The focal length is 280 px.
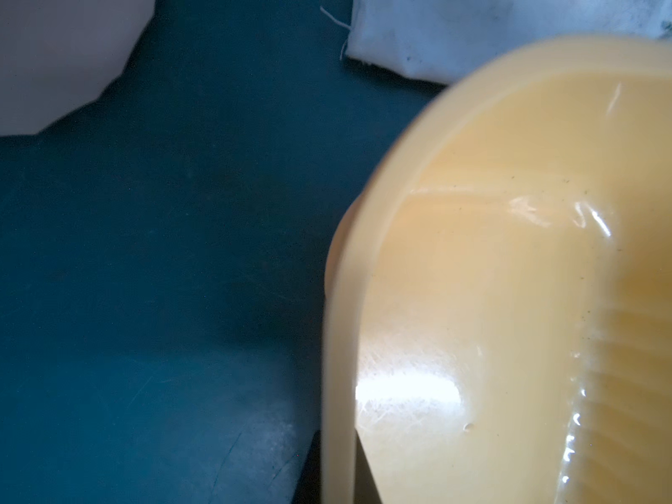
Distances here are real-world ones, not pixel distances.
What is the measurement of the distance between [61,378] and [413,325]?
14.6 centimetres

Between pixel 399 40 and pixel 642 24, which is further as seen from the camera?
pixel 642 24

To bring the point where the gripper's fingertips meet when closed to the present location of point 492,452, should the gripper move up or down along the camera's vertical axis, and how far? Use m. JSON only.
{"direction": "down", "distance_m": 0.036}

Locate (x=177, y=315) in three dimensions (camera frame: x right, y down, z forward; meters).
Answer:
(-0.067, 0.025, 0.117)

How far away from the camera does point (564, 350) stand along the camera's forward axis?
0.431 ft

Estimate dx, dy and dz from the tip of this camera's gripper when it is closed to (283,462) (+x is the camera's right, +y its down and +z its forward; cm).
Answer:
(-2.5, 3.9, 3.6)

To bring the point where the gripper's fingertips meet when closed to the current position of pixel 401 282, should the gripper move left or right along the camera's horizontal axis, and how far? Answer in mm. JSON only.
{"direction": "right", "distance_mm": 28}

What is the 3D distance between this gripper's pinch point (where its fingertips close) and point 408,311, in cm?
5.2

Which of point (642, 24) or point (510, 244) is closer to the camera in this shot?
point (510, 244)

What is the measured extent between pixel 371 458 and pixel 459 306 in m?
0.074

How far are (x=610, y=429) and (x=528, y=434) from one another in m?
0.034

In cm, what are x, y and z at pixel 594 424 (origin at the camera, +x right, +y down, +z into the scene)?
(12.2, 7.6, 13.0)

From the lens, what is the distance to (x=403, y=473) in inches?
4.94

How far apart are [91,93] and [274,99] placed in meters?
0.066

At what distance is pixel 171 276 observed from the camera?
11.6 cm

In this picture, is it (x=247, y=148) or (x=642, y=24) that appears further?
(x=642, y=24)

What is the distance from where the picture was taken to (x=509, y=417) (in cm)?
13.1

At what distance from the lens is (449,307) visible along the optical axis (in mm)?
124

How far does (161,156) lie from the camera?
4.44 inches

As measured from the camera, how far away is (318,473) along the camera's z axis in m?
0.072

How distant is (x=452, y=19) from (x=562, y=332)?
0.459ft

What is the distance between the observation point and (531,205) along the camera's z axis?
120 mm

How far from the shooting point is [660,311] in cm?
11.5

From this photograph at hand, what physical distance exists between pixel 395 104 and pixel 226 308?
11.2 cm

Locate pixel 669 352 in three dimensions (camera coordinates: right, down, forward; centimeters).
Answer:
(13.5, 3.8, 11.3)
